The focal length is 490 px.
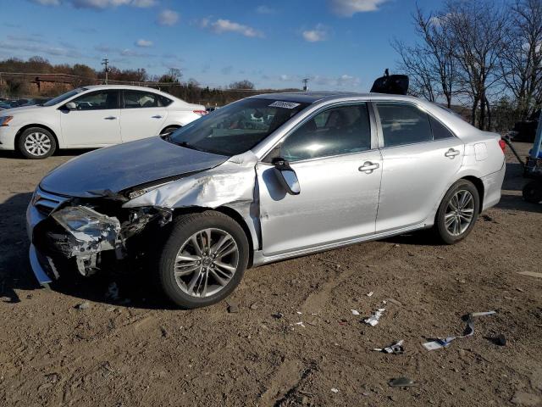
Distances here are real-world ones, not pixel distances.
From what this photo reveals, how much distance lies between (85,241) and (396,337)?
7.51 feet

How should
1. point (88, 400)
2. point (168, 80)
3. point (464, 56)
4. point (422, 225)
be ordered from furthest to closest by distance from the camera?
point (168, 80), point (464, 56), point (422, 225), point (88, 400)

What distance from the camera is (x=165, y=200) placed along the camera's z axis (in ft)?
11.6

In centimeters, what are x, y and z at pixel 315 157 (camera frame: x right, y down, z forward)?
(38, -40, 422)

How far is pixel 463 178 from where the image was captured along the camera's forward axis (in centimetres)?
532

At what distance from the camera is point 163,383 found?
285cm

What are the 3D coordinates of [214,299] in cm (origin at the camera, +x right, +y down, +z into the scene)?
(-44, 75, 380)

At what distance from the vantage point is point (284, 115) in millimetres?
4359

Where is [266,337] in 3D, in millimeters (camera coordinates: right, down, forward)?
(-33, 931, 3406)

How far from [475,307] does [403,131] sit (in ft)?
6.07

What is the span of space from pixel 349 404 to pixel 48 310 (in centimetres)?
231

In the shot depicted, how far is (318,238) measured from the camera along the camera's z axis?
4.29 m

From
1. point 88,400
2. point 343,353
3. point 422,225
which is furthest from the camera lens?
point 422,225

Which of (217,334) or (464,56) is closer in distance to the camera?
(217,334)

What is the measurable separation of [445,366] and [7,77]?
30519mm

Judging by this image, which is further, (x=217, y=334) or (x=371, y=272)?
(x=371, y=272)

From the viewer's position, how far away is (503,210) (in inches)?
282

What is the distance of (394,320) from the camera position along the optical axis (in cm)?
372

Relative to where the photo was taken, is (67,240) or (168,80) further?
(168,80)

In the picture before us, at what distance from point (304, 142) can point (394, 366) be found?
198 cm

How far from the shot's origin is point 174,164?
12.8 feet

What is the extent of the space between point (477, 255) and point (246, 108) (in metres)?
2.89

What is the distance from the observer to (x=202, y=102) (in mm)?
27047
